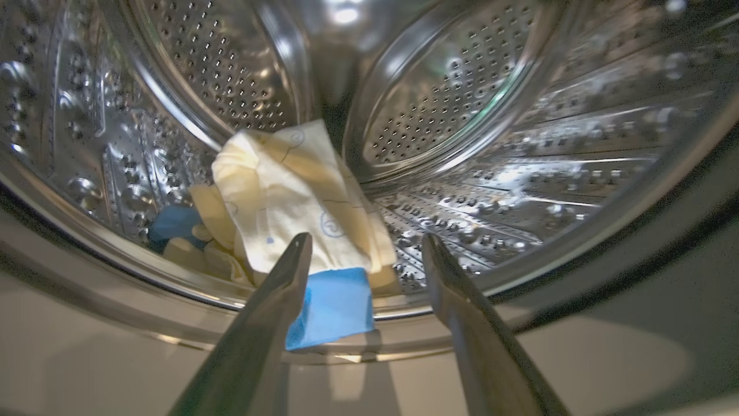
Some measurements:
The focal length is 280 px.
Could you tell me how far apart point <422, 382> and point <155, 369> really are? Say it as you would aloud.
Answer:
Fourteen centimetres
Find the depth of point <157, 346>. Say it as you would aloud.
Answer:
Fifteen centimetres
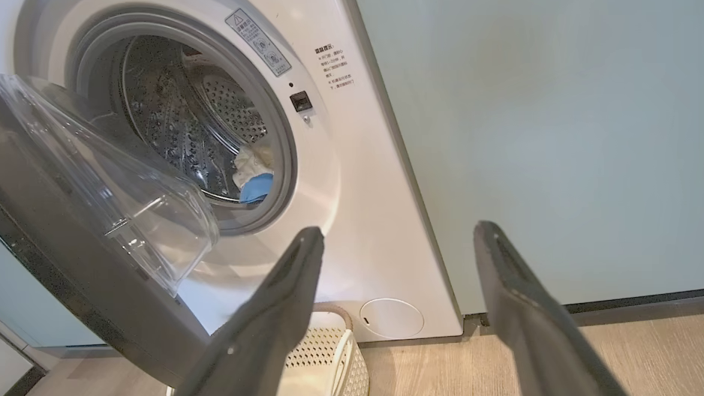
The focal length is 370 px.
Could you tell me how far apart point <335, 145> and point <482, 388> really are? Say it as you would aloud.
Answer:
Forty-three centimetres
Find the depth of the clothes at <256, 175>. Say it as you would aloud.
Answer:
Sixty-seven centimetres
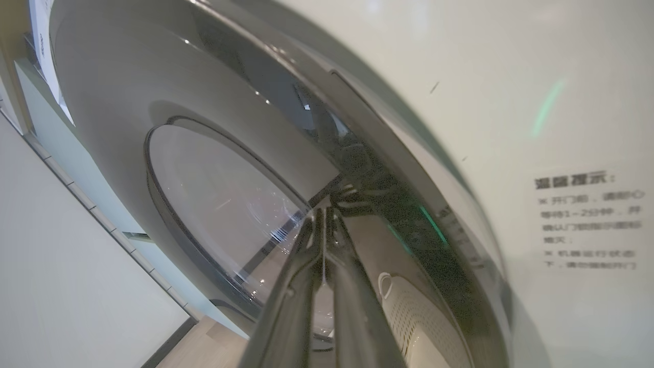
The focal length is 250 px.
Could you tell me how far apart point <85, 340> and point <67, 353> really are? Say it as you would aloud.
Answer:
Six centimetres
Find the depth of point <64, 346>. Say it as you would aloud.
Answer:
Seventy-four centimetres
